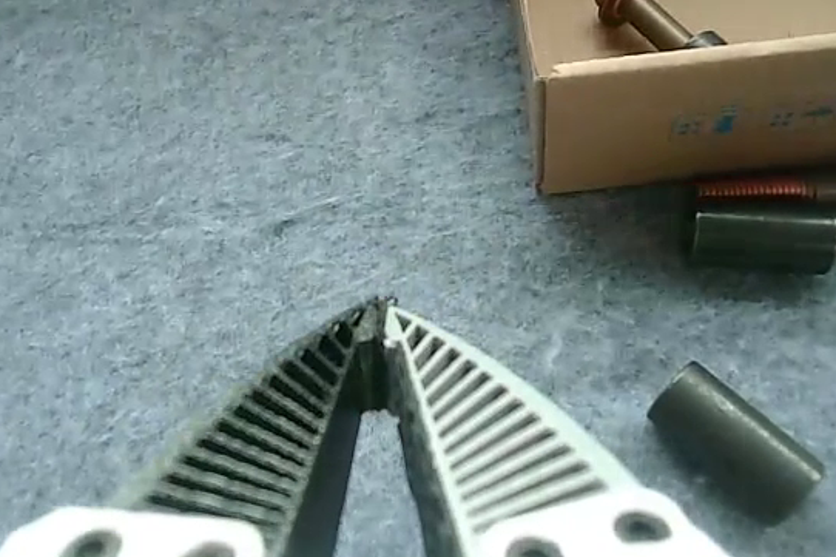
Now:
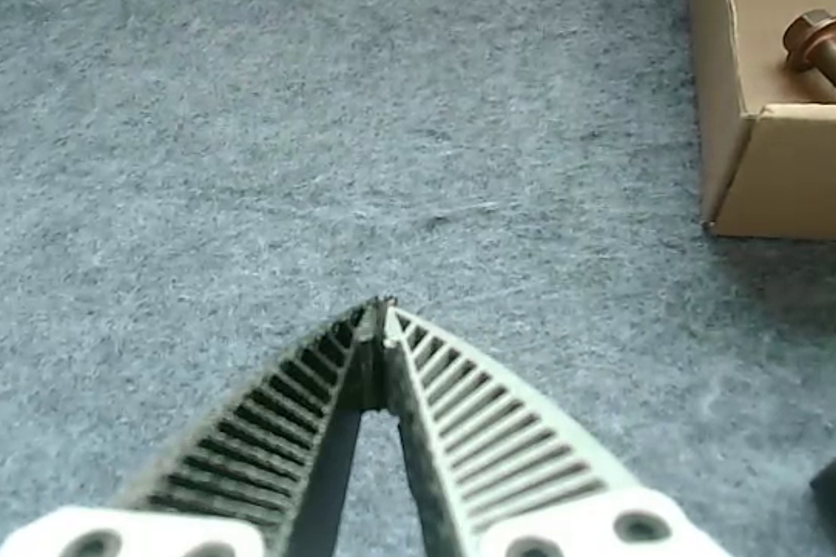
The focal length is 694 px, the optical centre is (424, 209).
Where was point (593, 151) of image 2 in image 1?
[428, 132]
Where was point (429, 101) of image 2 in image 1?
[266, 105]
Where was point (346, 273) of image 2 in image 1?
[198, 292]
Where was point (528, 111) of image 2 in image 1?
[363, 101]
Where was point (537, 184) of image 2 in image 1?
[378, 172]
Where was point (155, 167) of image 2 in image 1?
out of view
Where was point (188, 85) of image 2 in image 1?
[18, 124]
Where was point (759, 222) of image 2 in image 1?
[581, 177]
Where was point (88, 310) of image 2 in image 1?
out of view
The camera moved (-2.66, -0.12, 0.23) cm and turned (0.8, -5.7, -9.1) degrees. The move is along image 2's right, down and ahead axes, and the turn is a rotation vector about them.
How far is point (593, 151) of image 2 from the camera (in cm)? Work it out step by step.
Same point in image 1: (428, 132)
Lens distortion: small
With the camera's turn undone = (428, 132) rotated by (-0.8, 5.7, 9.1) degrees = (508, 148)
Parallax in x = 508 - 593 = -85 px
Pixels from centre = 508 - 424 = 84 px
Depth = (focal length * move right - pixels from centre * move ahead) / parallax = (694 * (-2.66) - 84 * 0.23) / (-85) = (-1846.04 - 19.32) / (-85) = -1865.36 / (-85) = 21.9 cm
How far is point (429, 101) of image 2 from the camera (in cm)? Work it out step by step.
Same point in image 1: (266, 105)
Lens distortion: small
With the camera's turn undone = (266, 105) rotated by (-0.8, 5.7, 9.1) degrees = (354, 99)
Parallax in x = 354 - 429 = -75 px
Pixels from centre = 354 - 424 = -70 px
Depth = (focal length * move right - pixels from centre * move ahead) / parallax = (694 * (-2.66) - (-70) * 0.23) / (-75) = (-1846.04 - (-16.1)) / (-75) = -1829.94 / (-75) = 24.4 cm
